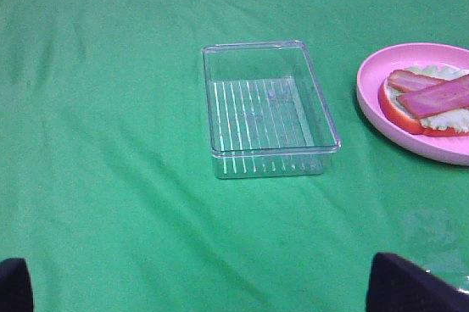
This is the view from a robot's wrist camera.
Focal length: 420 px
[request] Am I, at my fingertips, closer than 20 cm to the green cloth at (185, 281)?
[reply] Nope.
